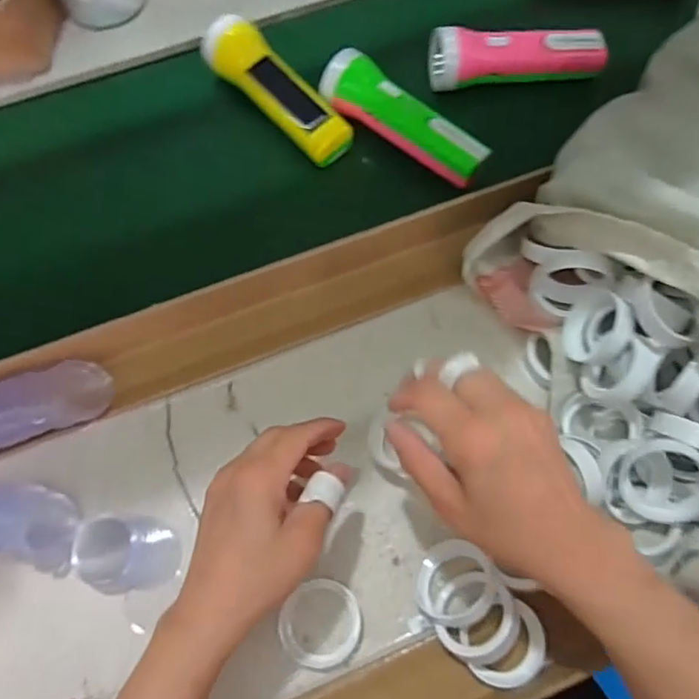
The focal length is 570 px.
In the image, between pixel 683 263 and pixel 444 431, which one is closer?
pixel 444 431

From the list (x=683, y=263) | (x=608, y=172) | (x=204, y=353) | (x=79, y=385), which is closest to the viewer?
(x=683, y=263)

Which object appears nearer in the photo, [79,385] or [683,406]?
[683,406]

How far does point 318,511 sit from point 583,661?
19.5cm

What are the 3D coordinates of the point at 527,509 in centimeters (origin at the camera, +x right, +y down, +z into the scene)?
(8.6, 7.8, 27.2)

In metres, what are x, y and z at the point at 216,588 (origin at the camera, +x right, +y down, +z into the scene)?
(-0.067, 0.121, 0.287)

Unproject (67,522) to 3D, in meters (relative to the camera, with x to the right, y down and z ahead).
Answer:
(-0.199, 0.123, 0.406)

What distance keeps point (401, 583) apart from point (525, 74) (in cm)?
46.8

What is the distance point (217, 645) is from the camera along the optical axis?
280 mm

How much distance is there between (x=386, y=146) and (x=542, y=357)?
0.248 m

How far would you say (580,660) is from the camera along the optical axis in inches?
13.73

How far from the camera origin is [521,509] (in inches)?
10.72

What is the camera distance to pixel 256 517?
297mm

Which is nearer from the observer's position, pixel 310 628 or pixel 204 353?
pixel 310 628

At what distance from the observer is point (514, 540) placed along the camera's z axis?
0.276 m

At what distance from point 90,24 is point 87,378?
401mm

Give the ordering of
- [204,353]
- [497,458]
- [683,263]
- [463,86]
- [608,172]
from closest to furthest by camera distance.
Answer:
[497,458]
[683,263]
[608,172]
[204,353]
[463,86]

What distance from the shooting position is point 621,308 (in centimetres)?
38.3

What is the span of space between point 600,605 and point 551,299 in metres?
0.236

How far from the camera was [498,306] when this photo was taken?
1.485ft

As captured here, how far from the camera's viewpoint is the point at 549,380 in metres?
0.427

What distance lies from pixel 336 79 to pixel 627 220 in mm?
295

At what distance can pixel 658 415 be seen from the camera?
390mm
